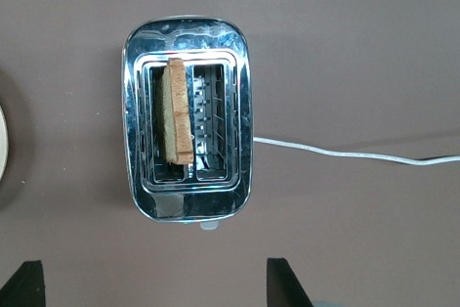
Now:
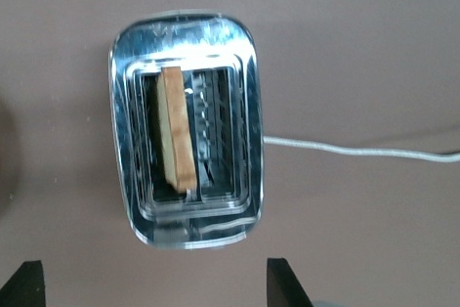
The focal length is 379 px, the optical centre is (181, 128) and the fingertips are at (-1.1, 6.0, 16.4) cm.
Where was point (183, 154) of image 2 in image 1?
[183, 133]
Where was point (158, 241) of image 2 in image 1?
[157, 214]
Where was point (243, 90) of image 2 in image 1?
[236, 84]
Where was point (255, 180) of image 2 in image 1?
[245, 162]
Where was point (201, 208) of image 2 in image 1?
[197, 186]
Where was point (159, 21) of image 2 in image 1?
[167, 22]
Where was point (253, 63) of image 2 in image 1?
[245, 60]
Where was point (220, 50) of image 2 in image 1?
[217, 48]
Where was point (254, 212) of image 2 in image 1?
[244, 191]
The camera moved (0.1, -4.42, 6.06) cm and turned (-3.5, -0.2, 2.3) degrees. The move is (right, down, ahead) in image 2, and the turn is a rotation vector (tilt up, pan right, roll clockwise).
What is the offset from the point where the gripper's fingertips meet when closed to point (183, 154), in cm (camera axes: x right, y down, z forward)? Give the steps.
Same point in image 1: (183, 133)
Lens distortion: small
With the camera's turn undone = (183, 133) rotated by (3.5, 0.2, -2.3) degrees = (184, 110)
Parallax in y = 110 − 154 = -44 px
Pixels from centre = 110 − 128 = -18 px
Depth = (focal length × move down − pixels from centre × move ahead) / parallax = (379 × (-4.42) − (-18) × 6.06) / (-44) = (-1675.18 − (-109.08)) / (-44) = -1566.1 / (-44) = 35.6 cm
Right of the camera = (x − centre x) × depth / focal length = (183 − 181) × 35.6 / 379 = 0.2 cm
Down from the camera = (y − centre y) × depth / focal length = (154 − 128) × 35.6 / 379 = 2.4 cm
Offset = (right, down, depth) − fingertips = (0.2, 2.4, 35.6) − (-1.1, 6.0, 16.4) = (1.3, -3.6, 19.2) cm
Between the fingers? no
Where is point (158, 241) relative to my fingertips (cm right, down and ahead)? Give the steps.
Same point in image 1: (157, 214)
Lens distortion: small
With the camera's turn undone = (157, 214) rotated by (3.5, 0.2, -2.3) degrees = (162, 191)
Parallax in y = 191 − 241 = -50 px
Pixels from centre = 191 − 128 = 63 px
Depth = (focal length × move down − pixels from centre × move ahead) / parallax = (379 × (-4.42) − 63 × 6.06) / (-50) = (-1675.18 − 381.78) / (-50) = -2056.96 / (-50) = 41.1 cm
Right of the camera = (x − centre x) × depth / focal length = (158 − 181) × 41.1 / 379 = -2.5 cm
Down from the camera = (y − centre y) × depth / focal length = (241 − 128) × 41.1 / 379 = 12.3 cm
Offset = (right, down, depth) − fingertips = (-2.5, 12.3, 41.1) − (-1.1, 6.0, 16.4) = (-1.4, 6.3, 24.7) cm
Between the fingers? no
